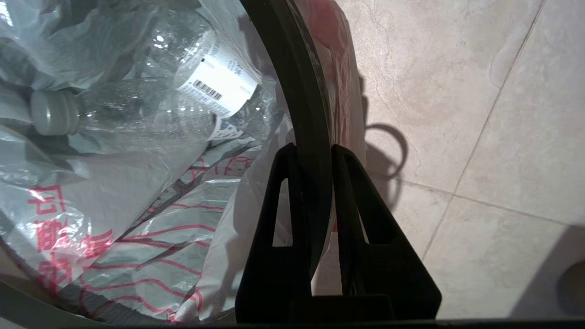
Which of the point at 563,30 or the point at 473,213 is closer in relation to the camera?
the point at 563,30

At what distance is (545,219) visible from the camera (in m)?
0.43

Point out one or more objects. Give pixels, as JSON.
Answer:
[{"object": "clear bottle", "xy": [137, 119]}]

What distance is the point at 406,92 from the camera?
0.40 m

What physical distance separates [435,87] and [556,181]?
22.1cm

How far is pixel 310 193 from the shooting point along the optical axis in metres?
0.12

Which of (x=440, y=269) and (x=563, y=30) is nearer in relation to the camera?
(x=563, y=30)

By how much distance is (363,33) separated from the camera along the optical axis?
380 millimetres

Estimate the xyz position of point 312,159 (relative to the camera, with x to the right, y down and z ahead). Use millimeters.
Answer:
(8, -2, 111)

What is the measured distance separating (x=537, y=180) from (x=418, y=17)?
0.934ft

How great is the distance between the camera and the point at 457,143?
1.339ft

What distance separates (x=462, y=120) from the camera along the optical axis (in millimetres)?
398

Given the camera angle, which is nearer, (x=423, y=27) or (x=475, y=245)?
(x=423, y=27)

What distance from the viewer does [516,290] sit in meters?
0.47

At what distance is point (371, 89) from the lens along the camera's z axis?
402 mm

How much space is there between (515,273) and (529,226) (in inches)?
3.33

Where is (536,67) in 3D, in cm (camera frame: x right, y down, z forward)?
(30.9, -12.3, 36.5)

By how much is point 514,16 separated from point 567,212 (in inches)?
11.38
